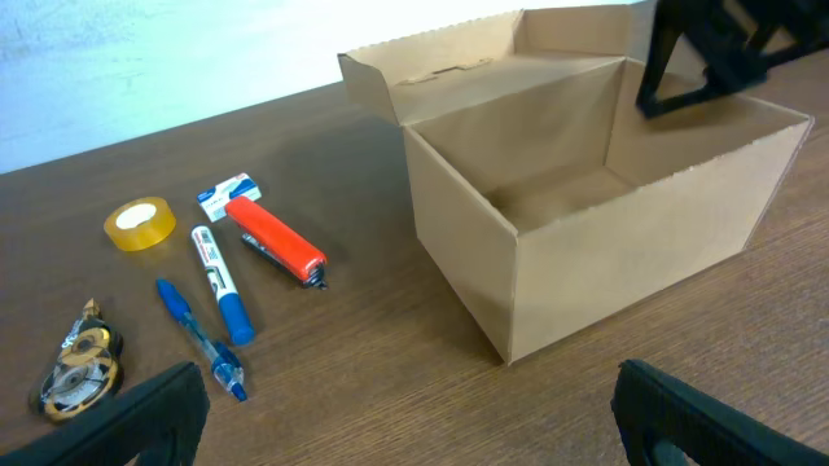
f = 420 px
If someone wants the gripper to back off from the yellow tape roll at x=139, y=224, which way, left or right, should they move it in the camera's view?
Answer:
right
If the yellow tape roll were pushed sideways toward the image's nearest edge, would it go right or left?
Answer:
left
